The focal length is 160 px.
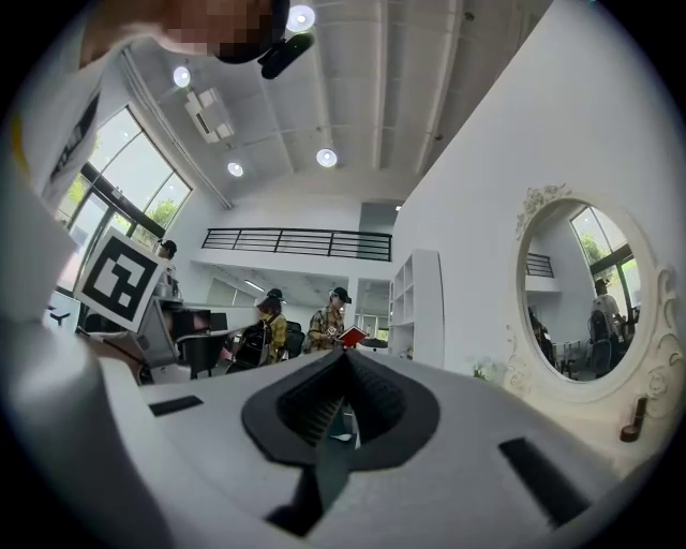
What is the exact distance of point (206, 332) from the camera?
0.14m

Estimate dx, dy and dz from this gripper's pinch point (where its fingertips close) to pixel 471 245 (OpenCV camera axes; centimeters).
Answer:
(80.1, -20.2, 75.3)

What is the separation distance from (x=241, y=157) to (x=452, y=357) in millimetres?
6559

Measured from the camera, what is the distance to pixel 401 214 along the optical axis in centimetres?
299.5

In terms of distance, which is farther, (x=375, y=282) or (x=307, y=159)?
(x=307, y=159)

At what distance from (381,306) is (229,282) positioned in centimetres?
556.1

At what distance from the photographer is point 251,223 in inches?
173.17

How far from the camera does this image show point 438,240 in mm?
1344

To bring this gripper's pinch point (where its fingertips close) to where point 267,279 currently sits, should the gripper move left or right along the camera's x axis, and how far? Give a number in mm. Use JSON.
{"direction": "left", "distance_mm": 2335}

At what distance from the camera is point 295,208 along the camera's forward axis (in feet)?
14.80

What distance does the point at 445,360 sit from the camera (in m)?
0.97

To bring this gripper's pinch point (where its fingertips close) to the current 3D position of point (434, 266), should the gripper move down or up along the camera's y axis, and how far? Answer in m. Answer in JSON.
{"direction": "up", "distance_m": 0.071}

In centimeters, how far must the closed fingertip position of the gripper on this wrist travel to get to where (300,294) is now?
543.5

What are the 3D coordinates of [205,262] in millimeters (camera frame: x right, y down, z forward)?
(-4321, -197, 4059)

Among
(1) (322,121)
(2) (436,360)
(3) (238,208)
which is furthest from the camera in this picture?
(3) (238,208)

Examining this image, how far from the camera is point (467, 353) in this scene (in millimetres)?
744

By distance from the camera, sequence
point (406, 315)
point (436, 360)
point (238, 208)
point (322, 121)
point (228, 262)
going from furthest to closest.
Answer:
point (238, 208) > point (228, 262) > point (322, 121) > point (406, 315) > point (436, 360)

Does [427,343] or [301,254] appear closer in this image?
[427,343]

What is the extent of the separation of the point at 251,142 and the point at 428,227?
5.25 meters

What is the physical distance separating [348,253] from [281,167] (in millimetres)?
3656

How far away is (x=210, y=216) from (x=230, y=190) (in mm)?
1263

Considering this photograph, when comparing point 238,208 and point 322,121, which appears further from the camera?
point 238,208

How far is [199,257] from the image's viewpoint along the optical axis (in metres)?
4.12

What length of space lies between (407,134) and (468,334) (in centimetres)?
475.2

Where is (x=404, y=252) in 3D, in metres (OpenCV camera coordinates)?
(0.973, -0.263, 2.535)

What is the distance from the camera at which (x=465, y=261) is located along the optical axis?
915 millimetres

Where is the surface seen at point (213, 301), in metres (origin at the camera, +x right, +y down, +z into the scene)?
(-4.850, 1.232, 4.926)
